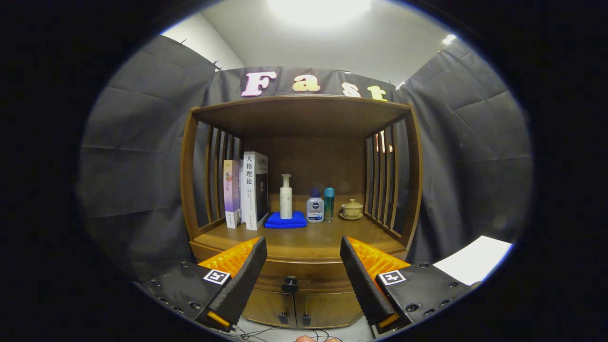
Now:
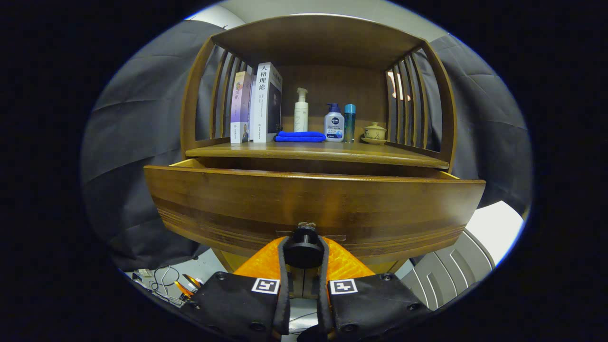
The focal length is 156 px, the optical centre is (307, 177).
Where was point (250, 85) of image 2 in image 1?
[238, 172]
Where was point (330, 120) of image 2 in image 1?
[311, 205]
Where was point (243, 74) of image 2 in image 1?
[230, 163]
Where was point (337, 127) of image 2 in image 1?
[317, 210]
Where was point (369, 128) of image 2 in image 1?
[346, 208]
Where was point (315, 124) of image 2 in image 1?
[299, 202]
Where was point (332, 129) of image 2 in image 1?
[313, 213]
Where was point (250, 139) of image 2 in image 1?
[243, 222]
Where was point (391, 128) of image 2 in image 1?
[368, 199]
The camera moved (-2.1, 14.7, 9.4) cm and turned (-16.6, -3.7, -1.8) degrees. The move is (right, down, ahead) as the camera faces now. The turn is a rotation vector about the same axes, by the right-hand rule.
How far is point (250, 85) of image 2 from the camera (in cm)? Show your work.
In image 1: (238, 172)
Lens distortion: too large to triangulate
Estimated depth ≈ 34.5 cm
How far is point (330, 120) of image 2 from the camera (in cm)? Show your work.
In image 1: (311, 205)
Lens distortion: too large to triangulate
Estimated depth ≈ 43.2 cm
